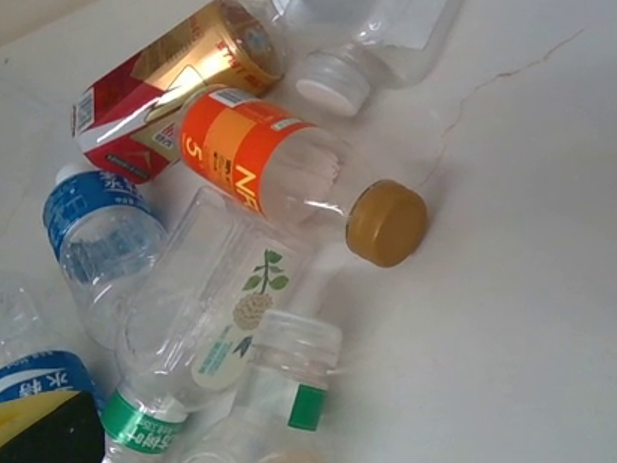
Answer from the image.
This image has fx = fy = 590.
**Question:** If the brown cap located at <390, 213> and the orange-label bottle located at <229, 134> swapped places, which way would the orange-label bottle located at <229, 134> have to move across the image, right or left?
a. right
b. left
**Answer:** a

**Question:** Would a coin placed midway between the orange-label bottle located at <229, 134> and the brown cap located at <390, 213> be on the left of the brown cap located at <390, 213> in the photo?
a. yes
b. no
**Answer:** a

